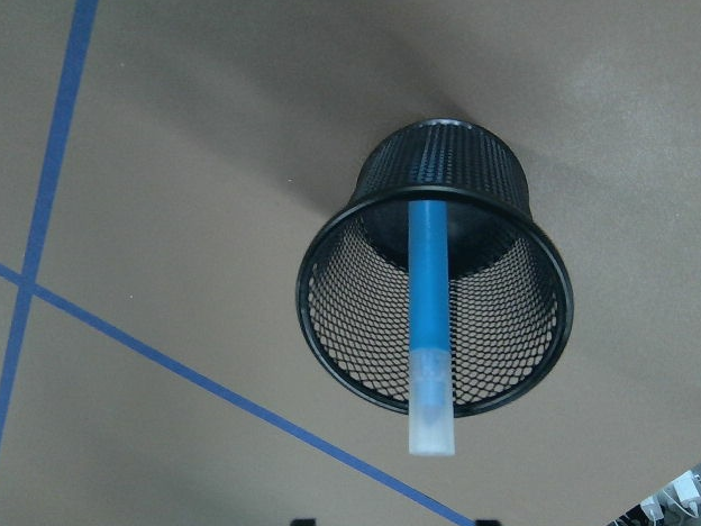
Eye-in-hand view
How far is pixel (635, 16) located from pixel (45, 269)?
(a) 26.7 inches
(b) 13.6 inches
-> (b) 13.6 inches
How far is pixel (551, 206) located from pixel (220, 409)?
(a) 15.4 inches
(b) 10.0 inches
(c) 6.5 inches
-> (b) 10.0 inches
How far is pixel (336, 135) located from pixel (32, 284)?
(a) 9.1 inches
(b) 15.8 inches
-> (a) 9.1 inches
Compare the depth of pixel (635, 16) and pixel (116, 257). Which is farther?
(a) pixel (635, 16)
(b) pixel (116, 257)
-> (b) pixel (116, 257)
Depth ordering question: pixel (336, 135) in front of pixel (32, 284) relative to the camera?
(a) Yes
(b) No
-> (a) Yes
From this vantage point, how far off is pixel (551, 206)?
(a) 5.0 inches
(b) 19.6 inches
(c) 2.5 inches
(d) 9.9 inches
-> (d) 9.9 inches
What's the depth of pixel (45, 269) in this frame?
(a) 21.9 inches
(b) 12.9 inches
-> (b) 12.9 inches
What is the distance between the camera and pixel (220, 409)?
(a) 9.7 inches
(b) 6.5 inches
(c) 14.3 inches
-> (c) 14.3 inches
